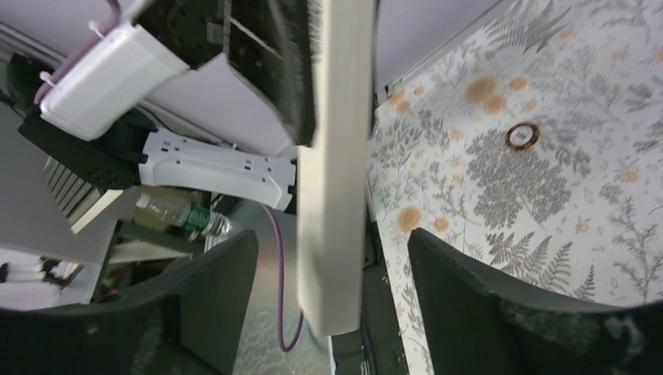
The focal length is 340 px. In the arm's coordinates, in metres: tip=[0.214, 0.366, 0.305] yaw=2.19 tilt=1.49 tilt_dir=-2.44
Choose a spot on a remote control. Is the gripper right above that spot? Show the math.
Remote control: at (336, 195)
Spot straight below the gripper: (332, 232)
Error right in the picture ~ 0.018 m
Error up in the picture ~ 0.004 m
Picture right, in the arm's axes = (cos(yaw), sin(yaw)) = (cos(2.19), sin(2.19)) = (-0.580, 0.814)
Picture up, in the arm's axes = (-sin(yaw), cos(yaw)) = (-0.814, -0.580)
Move = error right * picture right + error up * picture up = 0.018 * (-0.580, 0.814) + 0.004 * (-0.814, -0.580) = (-0.014, 0.012) m
New position = tip + move = (0.214, 0.366) + (-0.014, 0.012) = (0.200, 0.378) m
Length of the move = sqrt((-0.014)**2 + 0.012**2) = 0.018 m
Lined up (within 0.02 m)? 0.018 < 0.02, so yes
